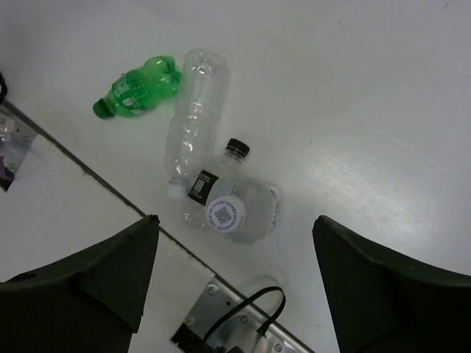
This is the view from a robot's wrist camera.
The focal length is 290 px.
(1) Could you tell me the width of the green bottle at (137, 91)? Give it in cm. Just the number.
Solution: 5.9
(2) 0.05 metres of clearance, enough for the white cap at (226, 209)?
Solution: yes
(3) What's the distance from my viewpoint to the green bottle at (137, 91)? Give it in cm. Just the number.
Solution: 41.9
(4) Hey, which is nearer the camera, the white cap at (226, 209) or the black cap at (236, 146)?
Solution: white cap
